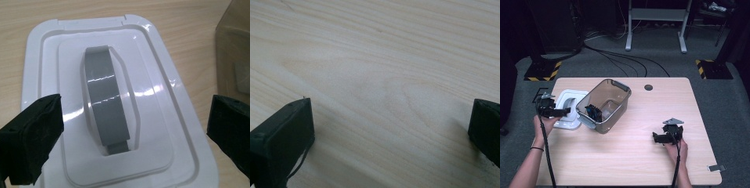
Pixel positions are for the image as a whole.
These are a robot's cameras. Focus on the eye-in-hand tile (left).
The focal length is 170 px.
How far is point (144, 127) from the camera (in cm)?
16.7
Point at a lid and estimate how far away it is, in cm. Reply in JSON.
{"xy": [158, 97], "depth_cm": 18.6}
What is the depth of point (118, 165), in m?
0.149
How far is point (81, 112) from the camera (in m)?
0.174
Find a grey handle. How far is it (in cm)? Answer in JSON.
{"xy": [105, 97], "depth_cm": 14.1}
